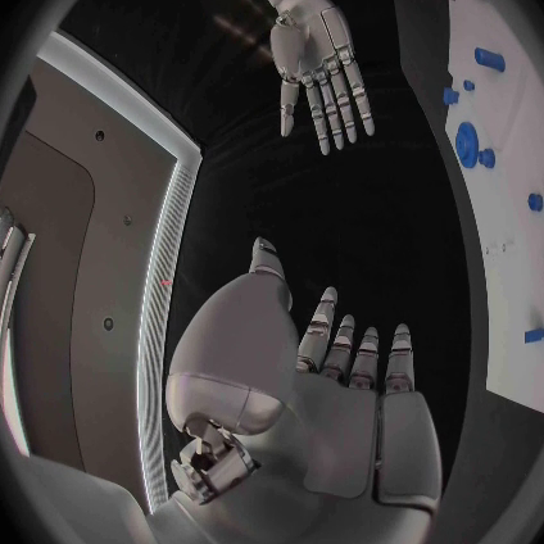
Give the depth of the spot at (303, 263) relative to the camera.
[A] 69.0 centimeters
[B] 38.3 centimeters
[A]
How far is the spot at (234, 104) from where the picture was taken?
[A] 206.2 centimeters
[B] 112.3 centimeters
[B]
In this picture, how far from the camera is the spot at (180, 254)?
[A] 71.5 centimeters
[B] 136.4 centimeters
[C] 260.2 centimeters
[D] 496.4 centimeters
[B]
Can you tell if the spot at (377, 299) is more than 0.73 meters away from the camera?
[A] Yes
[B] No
[B]
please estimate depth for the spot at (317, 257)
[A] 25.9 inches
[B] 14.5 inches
[A]
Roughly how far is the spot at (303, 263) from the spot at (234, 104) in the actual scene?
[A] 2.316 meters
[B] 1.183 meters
[B]
